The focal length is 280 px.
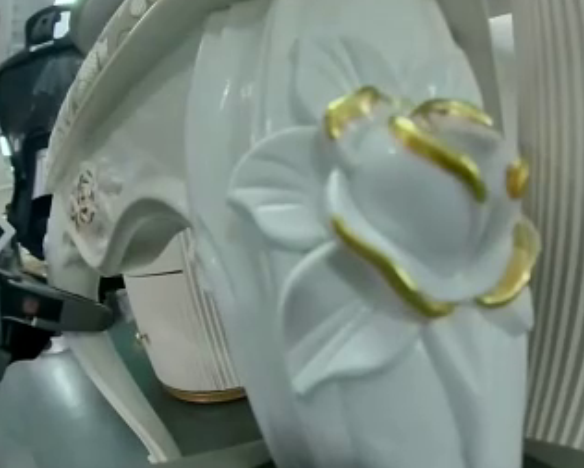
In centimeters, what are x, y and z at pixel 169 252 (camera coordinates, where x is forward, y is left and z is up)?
(44.9, 18.8, -2.3)

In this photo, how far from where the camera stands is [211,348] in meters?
0.461

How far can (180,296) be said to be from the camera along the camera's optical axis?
1.497 feet

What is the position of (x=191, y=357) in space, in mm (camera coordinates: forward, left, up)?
(472, 183, -200)

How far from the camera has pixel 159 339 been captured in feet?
1.586

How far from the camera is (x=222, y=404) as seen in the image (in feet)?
1.563

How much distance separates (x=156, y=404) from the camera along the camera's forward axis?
527mm

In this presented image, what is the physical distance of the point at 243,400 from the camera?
0.472m

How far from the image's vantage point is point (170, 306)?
0.462 meters

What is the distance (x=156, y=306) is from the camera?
471 mm

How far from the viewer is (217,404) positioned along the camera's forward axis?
480 millimetres
